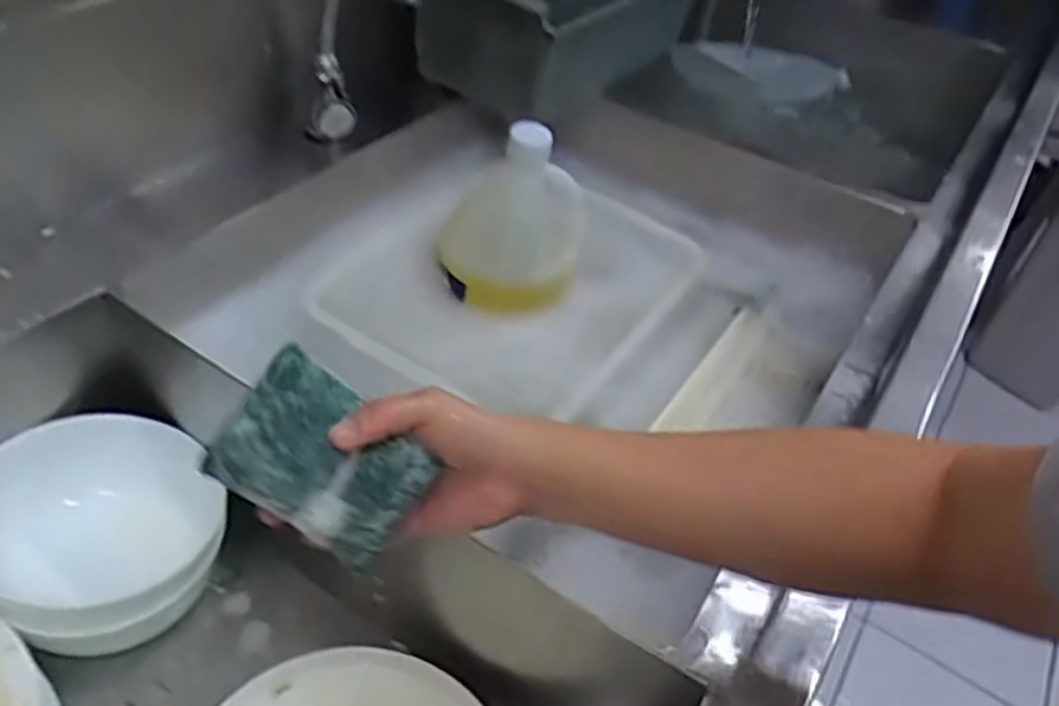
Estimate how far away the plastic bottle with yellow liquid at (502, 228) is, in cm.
84.2
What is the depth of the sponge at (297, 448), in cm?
43.7
